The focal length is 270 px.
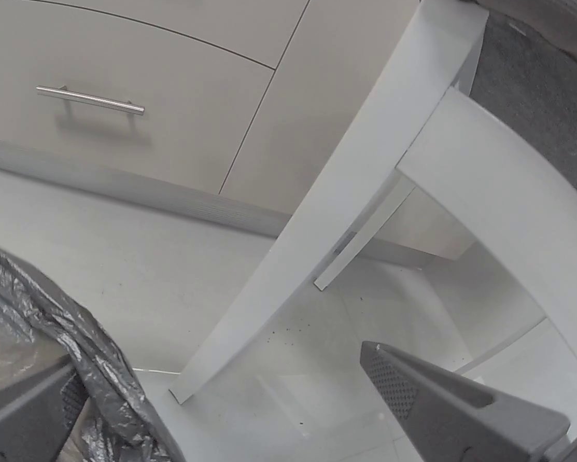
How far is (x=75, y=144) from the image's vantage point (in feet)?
1.01

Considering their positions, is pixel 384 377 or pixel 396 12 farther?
pixel 396 12

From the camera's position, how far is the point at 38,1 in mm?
160

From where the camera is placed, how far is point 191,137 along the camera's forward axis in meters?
0.36

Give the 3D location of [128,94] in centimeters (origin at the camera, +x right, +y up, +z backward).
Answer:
(-20.9, 18.5, -28.9)

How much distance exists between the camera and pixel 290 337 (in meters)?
0.46

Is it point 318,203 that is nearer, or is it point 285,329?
point 318,203

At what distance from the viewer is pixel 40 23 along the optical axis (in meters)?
0.18

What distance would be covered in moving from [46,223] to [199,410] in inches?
15.08

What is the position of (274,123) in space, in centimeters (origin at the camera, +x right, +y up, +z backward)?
(-1.7, 16.1, -38.3)

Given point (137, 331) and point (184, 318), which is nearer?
point (137, 331)

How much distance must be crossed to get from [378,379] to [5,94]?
0.51m

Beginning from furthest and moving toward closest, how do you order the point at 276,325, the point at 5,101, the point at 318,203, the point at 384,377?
1. the point at 276,325
2. the point at 5,101
3. the point at 318,203
4. the point at 384,377

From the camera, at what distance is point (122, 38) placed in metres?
0.24

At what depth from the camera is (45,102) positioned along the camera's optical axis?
0.25 meters

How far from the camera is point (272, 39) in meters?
0.30

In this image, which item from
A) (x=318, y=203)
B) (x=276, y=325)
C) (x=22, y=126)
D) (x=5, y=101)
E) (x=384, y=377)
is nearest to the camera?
(x=384, y=377)

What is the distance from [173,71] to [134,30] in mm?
75

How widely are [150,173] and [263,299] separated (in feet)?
1.08

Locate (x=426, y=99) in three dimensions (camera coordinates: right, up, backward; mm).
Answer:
(54, 48, -92)

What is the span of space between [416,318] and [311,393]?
1.460 ft

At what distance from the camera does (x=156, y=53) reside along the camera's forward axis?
0.871ft
